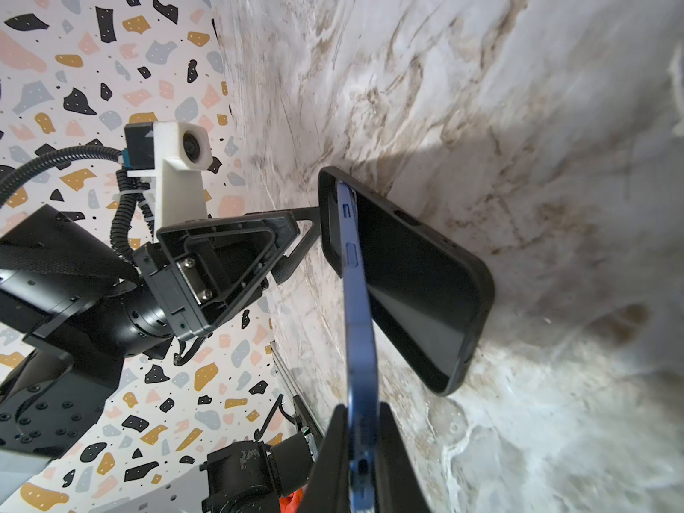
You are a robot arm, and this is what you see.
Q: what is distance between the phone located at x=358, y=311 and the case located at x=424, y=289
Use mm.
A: 64 mm.
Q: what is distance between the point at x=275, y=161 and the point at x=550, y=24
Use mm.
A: 322 mm.
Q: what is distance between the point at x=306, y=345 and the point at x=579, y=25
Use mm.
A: 387 mm.
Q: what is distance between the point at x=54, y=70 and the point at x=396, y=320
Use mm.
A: 709 mm.
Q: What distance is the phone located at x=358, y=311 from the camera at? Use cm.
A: 8.0 cm.
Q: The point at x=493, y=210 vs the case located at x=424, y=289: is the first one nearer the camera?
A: Yes.
